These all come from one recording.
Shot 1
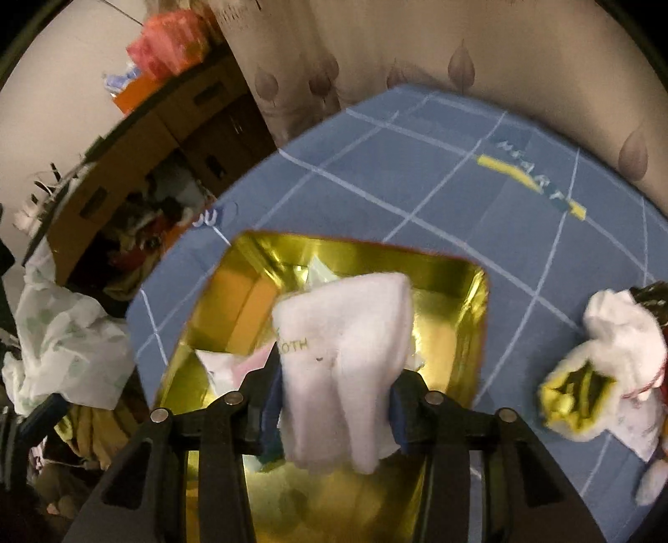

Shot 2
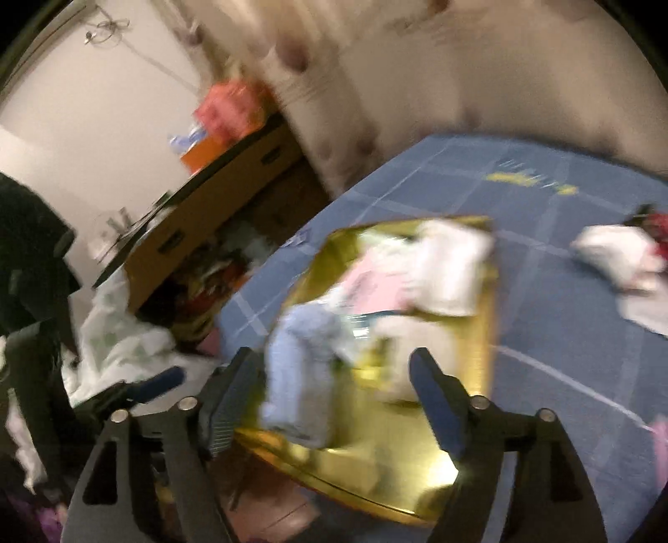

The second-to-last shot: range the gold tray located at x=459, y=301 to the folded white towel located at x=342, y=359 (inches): 4.3
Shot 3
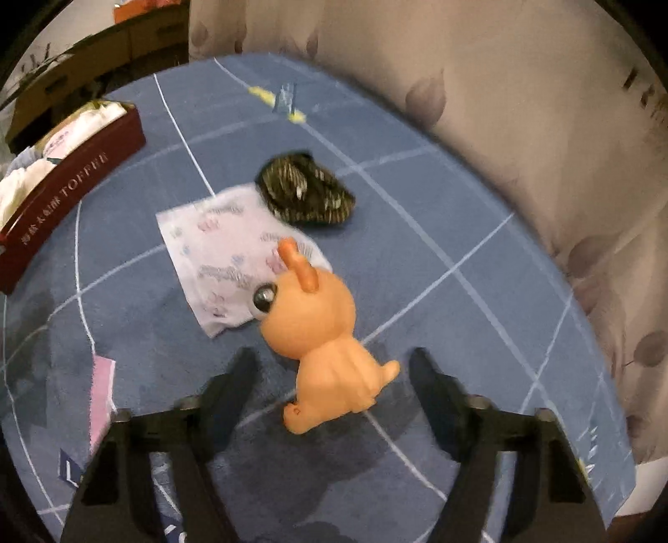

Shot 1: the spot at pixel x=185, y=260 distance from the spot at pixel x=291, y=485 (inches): 10.0
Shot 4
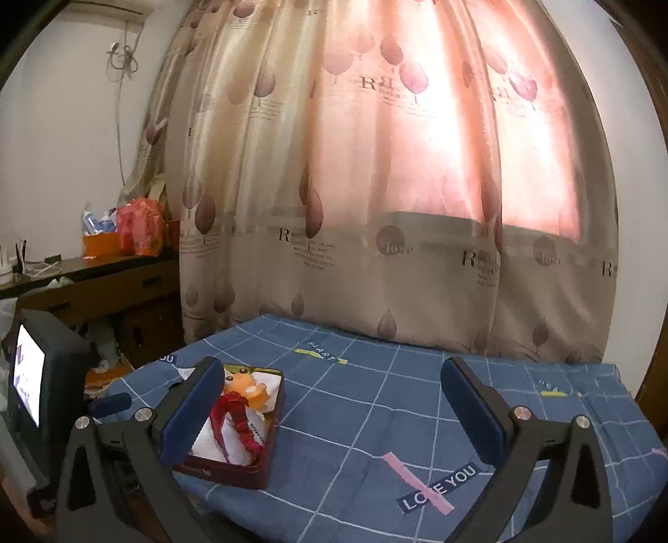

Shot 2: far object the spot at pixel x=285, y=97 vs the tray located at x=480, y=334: spot at pixel x=285, y=97
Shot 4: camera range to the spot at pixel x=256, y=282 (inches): 33.7
